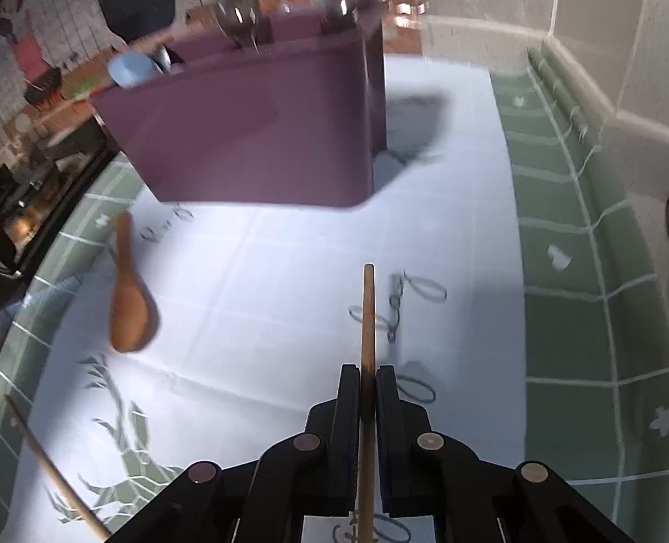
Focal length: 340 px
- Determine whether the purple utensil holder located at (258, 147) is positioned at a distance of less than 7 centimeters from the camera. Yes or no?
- no
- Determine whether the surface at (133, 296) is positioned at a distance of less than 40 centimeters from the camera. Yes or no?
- yes
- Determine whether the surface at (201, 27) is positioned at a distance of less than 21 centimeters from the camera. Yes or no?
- no
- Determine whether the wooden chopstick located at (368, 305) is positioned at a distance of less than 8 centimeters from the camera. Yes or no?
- no
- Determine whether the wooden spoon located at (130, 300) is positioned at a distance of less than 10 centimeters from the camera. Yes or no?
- no
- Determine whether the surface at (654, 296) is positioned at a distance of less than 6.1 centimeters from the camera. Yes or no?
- no
